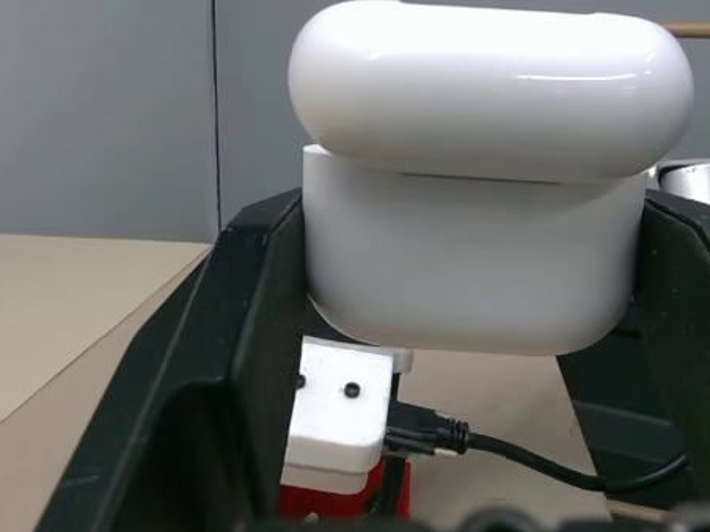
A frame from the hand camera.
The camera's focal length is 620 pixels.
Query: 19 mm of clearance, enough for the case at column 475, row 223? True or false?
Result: false
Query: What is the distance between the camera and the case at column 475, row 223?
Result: About 8.6 cm.
